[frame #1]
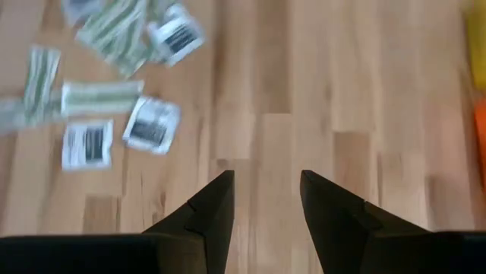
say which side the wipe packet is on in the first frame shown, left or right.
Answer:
left
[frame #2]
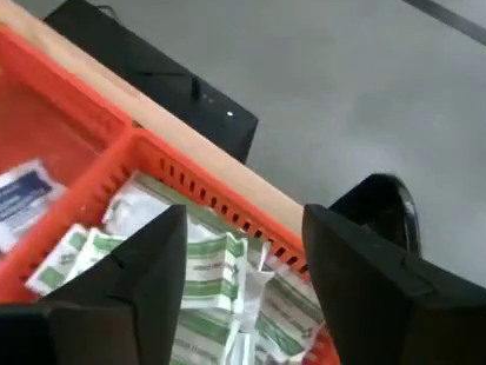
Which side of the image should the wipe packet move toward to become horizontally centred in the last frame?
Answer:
right
